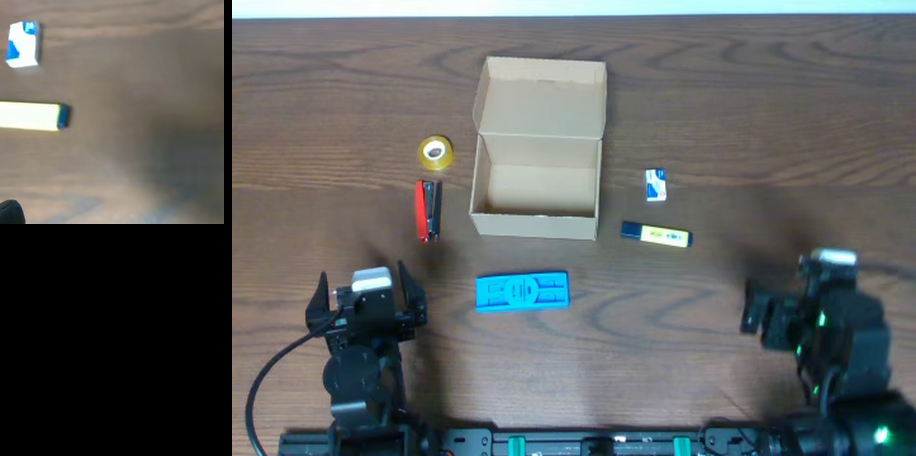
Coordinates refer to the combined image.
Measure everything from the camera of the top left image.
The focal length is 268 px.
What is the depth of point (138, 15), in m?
0.319
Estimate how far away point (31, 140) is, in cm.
27.1
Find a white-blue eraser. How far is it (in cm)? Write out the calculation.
Pixel: (21, 44)
Opposite edges: (7, 44), (40, 44)
Size in pixels = 40 - 7 = 33 px
Actual size ≈ 3.5 cm
Distance = focal length · actual size / size in pixels = 268 · 3.5 / 33 = 28.4 cm
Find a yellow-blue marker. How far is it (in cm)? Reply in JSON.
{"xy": [13, 115], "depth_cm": 27.0}
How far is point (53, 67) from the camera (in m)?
0.300
